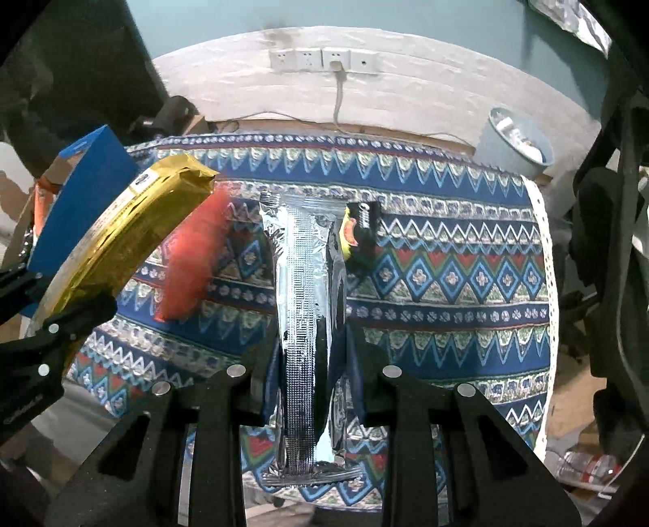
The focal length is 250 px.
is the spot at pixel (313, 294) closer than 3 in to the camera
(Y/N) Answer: N.
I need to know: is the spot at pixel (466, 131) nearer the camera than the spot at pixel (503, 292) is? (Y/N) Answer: N.
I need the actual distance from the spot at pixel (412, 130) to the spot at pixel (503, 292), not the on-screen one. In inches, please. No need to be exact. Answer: 30 in.
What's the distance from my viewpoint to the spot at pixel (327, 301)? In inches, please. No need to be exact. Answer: 4 in.
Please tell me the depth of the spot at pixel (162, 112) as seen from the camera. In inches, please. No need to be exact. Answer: 28 in.
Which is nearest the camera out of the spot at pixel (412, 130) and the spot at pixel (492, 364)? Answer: The spot at pixel (492, 364).
